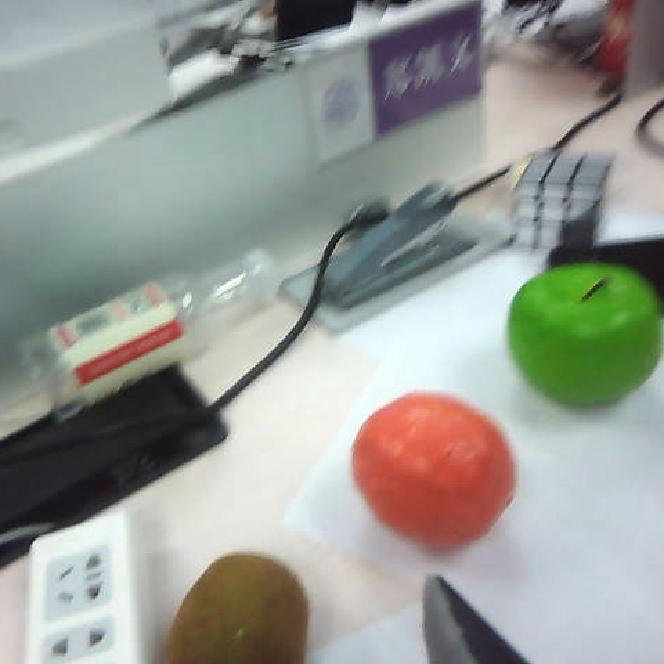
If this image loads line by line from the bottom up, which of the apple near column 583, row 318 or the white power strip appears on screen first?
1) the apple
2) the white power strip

2

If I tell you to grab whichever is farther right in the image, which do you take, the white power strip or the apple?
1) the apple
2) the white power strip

1

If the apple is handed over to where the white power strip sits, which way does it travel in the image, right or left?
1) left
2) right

1

